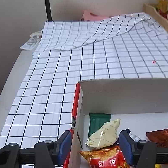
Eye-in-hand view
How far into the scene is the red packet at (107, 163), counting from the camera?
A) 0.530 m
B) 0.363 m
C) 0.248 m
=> C)
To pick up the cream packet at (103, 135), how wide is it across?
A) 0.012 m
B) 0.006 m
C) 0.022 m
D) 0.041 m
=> D)
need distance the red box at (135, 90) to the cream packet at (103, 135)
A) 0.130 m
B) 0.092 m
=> A)
